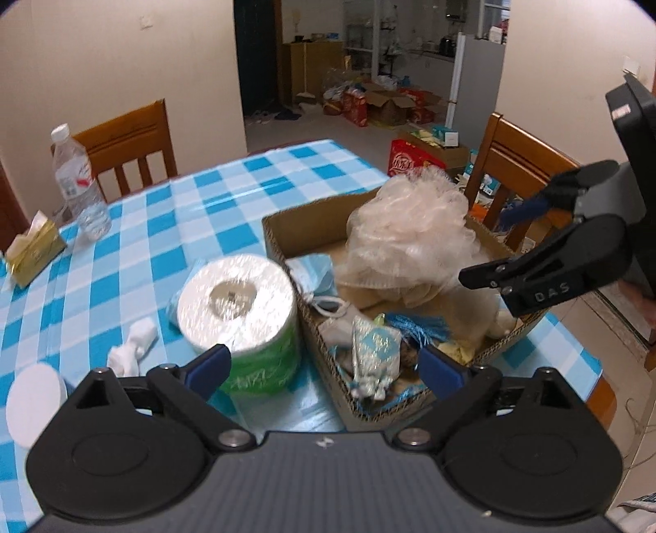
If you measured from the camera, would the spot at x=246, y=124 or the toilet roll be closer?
the toilet roll
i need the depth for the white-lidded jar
not in the image
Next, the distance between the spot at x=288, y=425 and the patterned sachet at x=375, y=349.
about 11.0 cm
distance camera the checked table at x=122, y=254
about 42.5 cm
